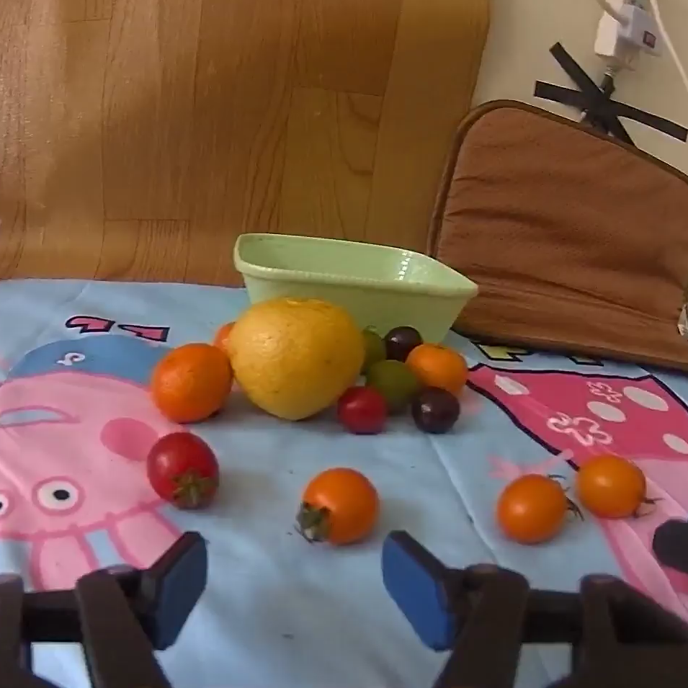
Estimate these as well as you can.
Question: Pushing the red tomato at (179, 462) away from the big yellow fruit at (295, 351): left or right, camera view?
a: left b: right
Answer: a

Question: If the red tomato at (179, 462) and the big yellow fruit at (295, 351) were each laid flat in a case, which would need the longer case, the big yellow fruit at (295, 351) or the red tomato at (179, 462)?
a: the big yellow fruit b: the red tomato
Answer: a

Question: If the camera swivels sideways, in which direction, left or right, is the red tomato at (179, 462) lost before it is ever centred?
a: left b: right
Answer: b

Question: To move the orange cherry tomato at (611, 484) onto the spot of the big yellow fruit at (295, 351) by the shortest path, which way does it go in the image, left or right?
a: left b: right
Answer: a

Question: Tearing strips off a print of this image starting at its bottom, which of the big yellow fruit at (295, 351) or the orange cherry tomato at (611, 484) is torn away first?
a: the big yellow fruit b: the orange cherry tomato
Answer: b

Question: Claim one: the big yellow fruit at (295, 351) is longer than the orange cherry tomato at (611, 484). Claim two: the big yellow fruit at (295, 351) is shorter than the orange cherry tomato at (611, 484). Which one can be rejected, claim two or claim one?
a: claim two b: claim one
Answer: a

